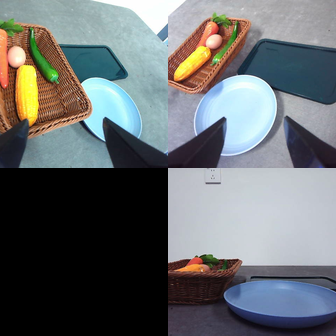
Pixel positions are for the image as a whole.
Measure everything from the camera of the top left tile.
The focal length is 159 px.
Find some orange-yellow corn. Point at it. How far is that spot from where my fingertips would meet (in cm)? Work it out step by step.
Where the fingertips would meet: pixel (67, 122), depth ≈ 12.3 cm
Orange-yellow corn: pixel (27, 93), depth ≈ 31.2 cm
Forward = object depth − fingertip depth = 31.2 − 12.3 = 18.9 cm
Right of the fingertips ≈ -7.8 cm
Down from the fingertips ≈ -1.0 cm
Straight-line distance = √(forward² + right² + down²) = √(18.9² + (-7.8)² + (-1.0)²) = 20.5 cm
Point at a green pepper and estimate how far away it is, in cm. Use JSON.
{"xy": [42, 62], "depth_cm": 40.4}
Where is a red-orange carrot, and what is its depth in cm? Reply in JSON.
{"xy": [0, 56], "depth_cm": 35.0}
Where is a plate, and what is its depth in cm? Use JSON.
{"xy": [113, 106], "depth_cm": 46.3}
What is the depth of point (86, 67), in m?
0.52
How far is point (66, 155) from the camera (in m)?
0.33
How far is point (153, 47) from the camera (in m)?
0.86
